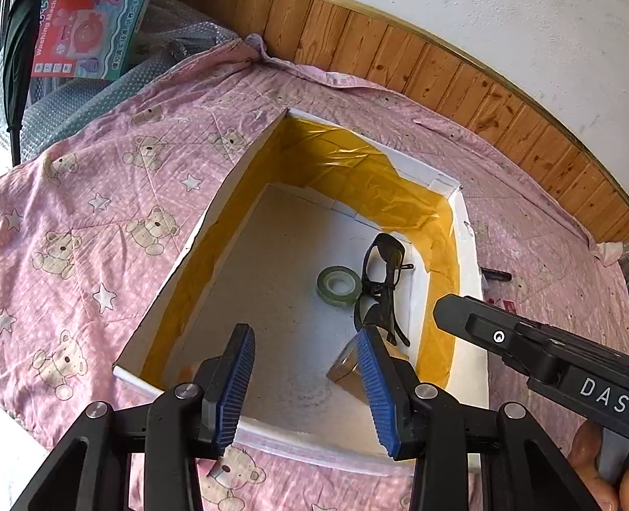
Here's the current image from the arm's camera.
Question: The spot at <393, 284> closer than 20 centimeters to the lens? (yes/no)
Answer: no

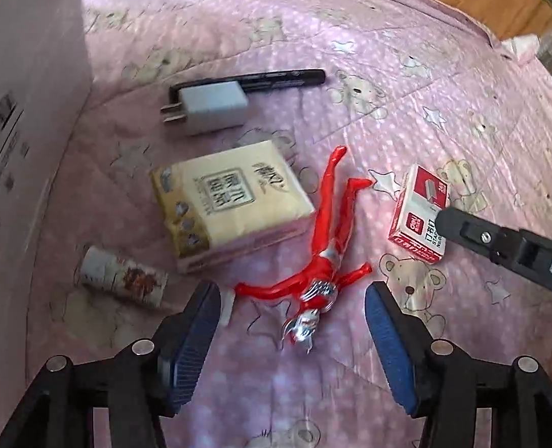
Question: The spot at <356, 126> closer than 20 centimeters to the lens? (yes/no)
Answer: no

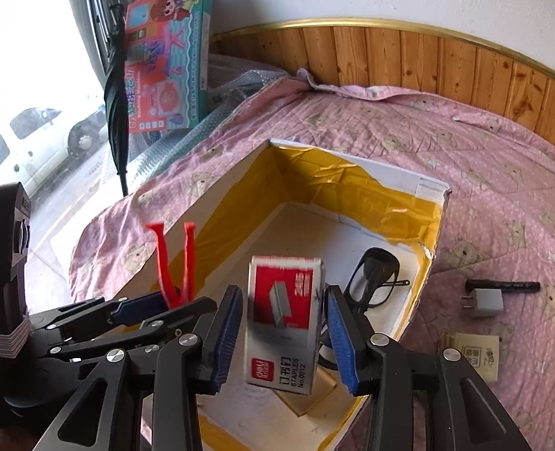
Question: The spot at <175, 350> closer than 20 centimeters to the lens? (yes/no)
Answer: yes

